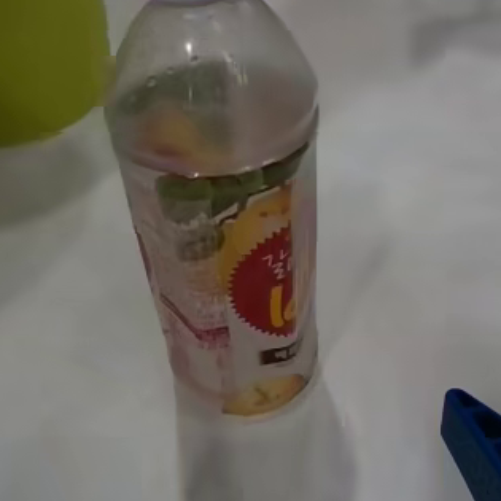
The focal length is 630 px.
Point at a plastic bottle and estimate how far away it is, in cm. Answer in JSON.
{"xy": [210, 123], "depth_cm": 17.5}
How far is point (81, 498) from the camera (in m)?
0.26
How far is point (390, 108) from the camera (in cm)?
43.8
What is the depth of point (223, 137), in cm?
17.7
